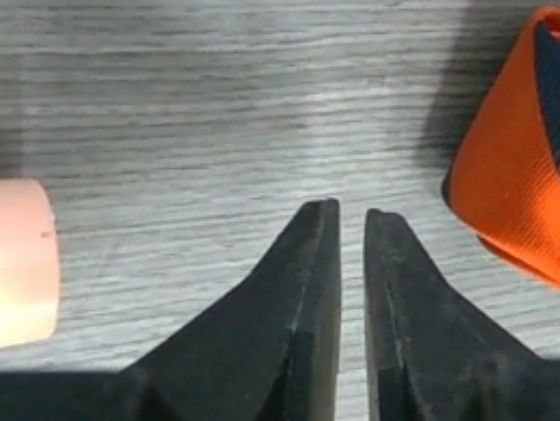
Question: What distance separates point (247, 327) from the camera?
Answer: Close to 9.4 cm.

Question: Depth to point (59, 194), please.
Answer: Estimated at 16.2 cm.

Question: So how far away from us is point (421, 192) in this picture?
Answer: 19.0 cm, roughly.

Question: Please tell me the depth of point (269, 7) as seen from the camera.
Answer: That's 16.0 cm.

